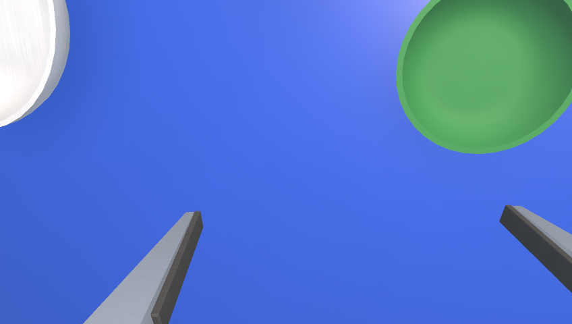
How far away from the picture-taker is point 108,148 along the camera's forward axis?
0.204 meters

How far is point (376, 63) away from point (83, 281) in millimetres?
266

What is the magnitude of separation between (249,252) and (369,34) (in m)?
0.158

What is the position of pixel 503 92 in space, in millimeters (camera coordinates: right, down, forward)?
(116, -37, 159)

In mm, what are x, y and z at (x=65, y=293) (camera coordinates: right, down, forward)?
(-177, 105, 240)

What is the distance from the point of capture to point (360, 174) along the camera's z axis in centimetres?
18.5

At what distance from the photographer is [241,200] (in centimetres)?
20.0

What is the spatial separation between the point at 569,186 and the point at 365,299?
0.451 feet

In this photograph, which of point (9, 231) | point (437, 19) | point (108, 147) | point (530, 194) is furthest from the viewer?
point (9, 231)

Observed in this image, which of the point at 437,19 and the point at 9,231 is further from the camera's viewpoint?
the point at 9,231

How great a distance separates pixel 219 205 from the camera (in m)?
0.203

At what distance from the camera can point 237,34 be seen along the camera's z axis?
0.175 meters

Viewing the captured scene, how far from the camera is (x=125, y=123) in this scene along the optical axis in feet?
0.650

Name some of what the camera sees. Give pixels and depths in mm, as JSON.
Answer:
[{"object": "bowl", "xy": [486, 71], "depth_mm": 158}]

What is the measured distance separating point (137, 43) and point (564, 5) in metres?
0.223

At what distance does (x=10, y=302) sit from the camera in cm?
25.1

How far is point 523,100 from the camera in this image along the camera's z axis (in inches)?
6.16

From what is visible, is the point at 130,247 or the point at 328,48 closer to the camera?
the point at 328,48
